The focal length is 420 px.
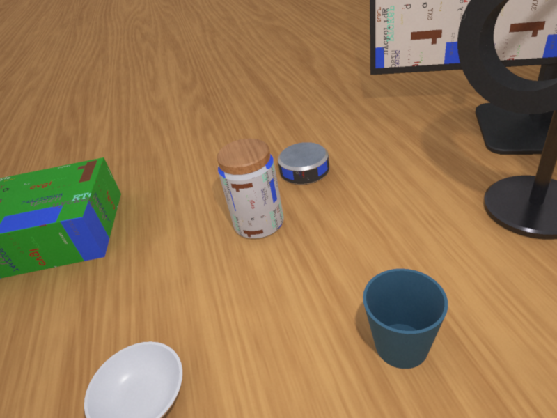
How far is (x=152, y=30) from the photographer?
5.349ft

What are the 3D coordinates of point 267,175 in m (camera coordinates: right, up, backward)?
(-0.015, 0.044, -0.548)

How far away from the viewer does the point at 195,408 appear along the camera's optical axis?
0.42 metres

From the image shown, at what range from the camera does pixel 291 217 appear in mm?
633

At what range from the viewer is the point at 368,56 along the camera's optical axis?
1.09 meters

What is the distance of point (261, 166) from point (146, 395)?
0.956 ft

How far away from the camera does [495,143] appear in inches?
27.13

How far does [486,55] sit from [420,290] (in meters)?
0.23

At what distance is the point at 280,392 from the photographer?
1.389ft

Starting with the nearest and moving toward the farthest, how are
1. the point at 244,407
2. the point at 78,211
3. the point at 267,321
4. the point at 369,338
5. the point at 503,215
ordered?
the point at 244,407 → the point at 369,338 → the point at 267,321 → the point at 503,215 → the point at 78,211

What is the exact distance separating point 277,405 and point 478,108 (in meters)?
0.65

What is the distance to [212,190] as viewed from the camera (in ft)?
2.36

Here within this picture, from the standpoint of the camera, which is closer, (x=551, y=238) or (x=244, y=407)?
(x=244, y=407)

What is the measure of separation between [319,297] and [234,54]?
0.96 metres

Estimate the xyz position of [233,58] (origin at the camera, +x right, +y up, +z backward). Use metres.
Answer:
(-0.131, 0.439, -1.232)

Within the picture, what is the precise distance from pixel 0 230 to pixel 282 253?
0.39 m

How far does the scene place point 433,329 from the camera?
1.219 ft

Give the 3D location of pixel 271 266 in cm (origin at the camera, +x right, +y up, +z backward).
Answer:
(-1.0, -7.7, -56.1)

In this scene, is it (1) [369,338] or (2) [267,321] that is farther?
(2) [267,321]

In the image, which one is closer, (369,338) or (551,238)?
(369,338)

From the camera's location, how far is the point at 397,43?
0.68 metres

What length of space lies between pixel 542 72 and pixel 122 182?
2.443 feet

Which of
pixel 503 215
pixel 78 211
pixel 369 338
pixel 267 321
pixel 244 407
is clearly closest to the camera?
pixel 244 407
